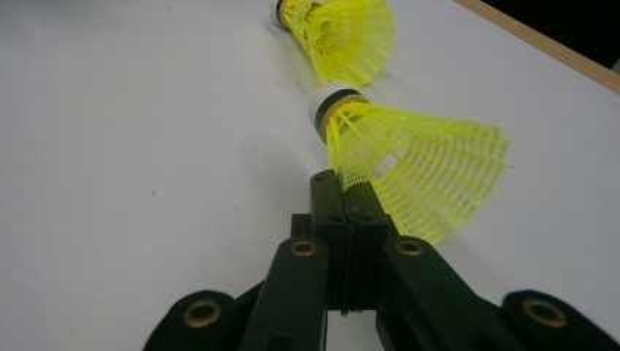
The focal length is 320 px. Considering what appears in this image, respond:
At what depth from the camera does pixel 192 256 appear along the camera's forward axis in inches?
5.65

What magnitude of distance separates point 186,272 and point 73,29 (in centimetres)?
22.1

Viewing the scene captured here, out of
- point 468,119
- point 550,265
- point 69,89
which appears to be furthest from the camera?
point 468,119

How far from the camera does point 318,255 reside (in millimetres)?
70

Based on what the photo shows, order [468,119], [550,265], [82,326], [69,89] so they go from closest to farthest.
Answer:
[82,326]
[550,265]
[69,89]
[468,119]

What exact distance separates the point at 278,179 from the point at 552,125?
21.8 centimetres

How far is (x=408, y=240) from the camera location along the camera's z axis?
7.4 centimetres

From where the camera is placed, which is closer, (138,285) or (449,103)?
(138,285)

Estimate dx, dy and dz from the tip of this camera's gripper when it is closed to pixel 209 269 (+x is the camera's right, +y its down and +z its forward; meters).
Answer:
(-0.053, 0.035, 0.028)

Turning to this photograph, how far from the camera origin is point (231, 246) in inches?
5.86

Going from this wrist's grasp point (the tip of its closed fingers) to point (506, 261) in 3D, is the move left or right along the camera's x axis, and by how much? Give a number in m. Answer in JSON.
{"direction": "right", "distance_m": 0.093}

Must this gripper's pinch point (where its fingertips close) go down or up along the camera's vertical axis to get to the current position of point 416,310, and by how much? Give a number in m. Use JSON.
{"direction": "down", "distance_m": 0.017}

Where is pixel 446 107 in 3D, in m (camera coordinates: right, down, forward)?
(0.103, -0.051, 0.239)

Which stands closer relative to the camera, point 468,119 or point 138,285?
point 138,285

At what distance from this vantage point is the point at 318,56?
0.242 meters

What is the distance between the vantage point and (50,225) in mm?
144

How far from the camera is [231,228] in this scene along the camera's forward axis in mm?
154

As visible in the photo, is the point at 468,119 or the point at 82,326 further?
the point at 468,119

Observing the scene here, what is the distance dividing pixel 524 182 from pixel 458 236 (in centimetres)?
7.1

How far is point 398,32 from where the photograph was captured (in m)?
0.302

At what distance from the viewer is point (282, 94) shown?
223 millimetres

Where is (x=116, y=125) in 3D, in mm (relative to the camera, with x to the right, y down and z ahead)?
(-114, -30, 186)

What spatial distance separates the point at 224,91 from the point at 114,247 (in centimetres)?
12.1

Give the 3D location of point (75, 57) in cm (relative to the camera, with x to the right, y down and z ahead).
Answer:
(-16.3, -8.2, 21.9)

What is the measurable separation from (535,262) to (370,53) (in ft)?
0.571

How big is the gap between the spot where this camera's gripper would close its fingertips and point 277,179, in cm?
7.0
